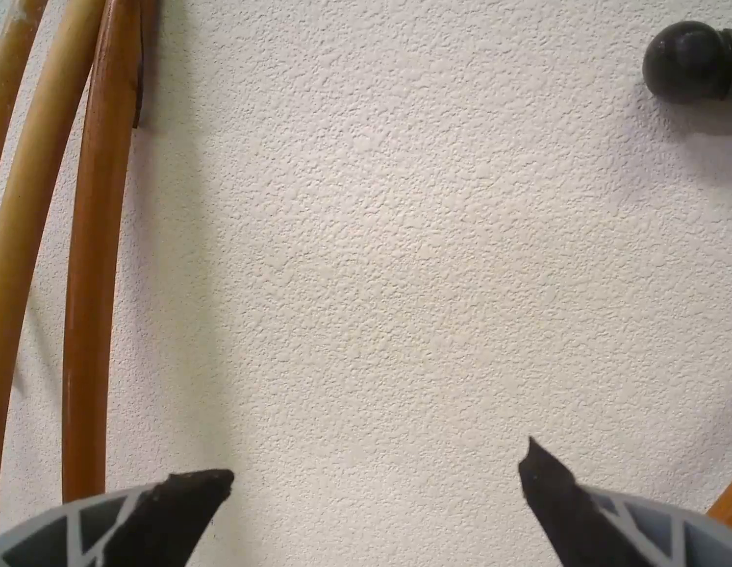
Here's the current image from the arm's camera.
From the camera's point of view, how much farther is pixel 43,42 than pixel 728,120 in inches? Approx. 5.7 inches.
Which is closer to the camera if you compare pixel 250,242 and pixel 527,89? Pixel 527,89.
does the camera sit more than 30 inches from pixel 398,433
True or false? False.
For this image, determine the depth of pixel 199,70. (Unit: inches) Approx. 13.5 inches.
How far into the scene is pixel 631,566, counting from the camera in inches? Approx. 2.5 inches.
